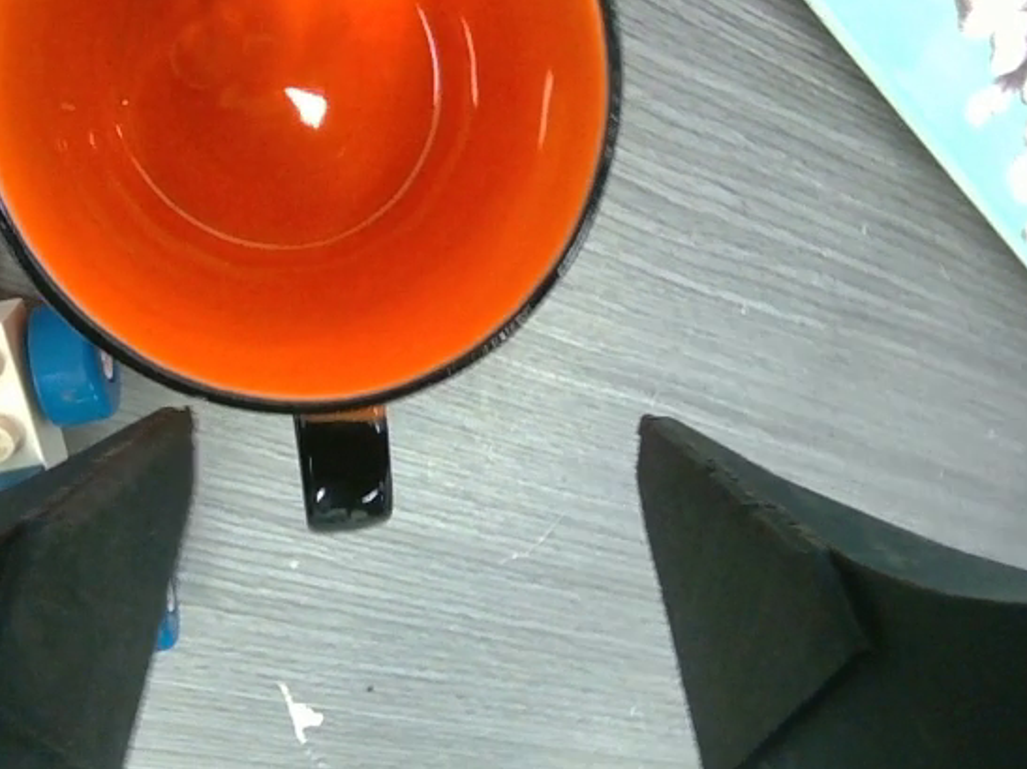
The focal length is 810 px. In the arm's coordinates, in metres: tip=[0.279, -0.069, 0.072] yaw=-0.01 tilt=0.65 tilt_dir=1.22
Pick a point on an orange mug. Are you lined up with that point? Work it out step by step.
Orange mug: at (286, 68)
Spot straight below the gripper: (357, 341)
Offset right in the picture ≈ -0.016 m
Offset up in the picture ≈ 0.066 m
Picture right, in the arm's axes = (cos(yaw), sin(yaw)) = (cos(-0.01), sin(-0.01)) = (1.000, -0.010)
Picture up, in the arm's axes = (-sin(yaw), cos(yaw)) = (0.010, 1.000)
Move = offset right * picture right + offset up * picture up = -0.016 * (1.000, -0.010) + 0.066 * (0.010, 1.000) = (-0.015, 0.066) m
Goal = tip + move = (0.279, -0.069) + (-0.015, 0.066) = (0.264, -0.003) m
Length of the move = sqrt((-0.015)^2 + 0.066^2) = 0.068 m
Lined up (within 0.02 m)? 0.068 >= 0.02, so no
